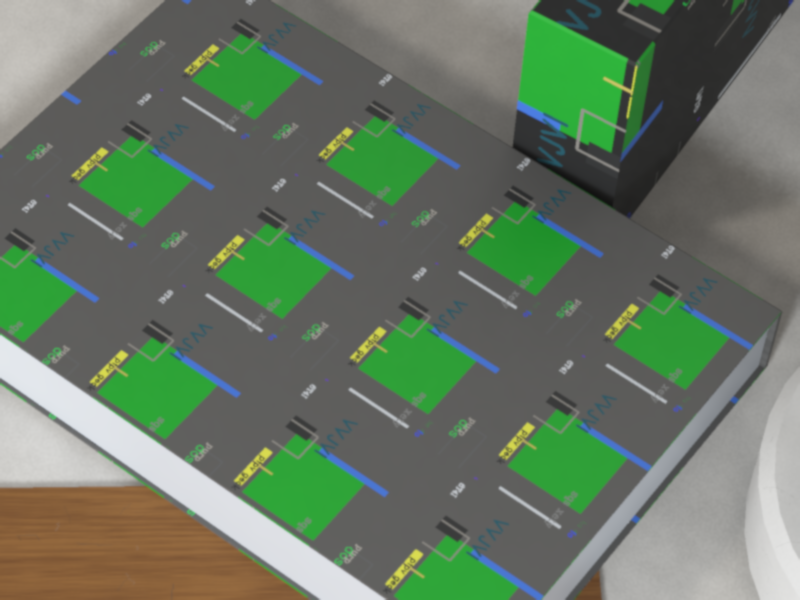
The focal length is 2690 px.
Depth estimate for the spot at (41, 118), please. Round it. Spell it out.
Thirty-three inches.
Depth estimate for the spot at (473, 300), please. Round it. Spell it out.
Thirty-one inches.
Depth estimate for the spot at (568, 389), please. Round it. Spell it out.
Thirty-one inches.
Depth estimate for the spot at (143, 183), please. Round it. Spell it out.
Thirty-two inches.
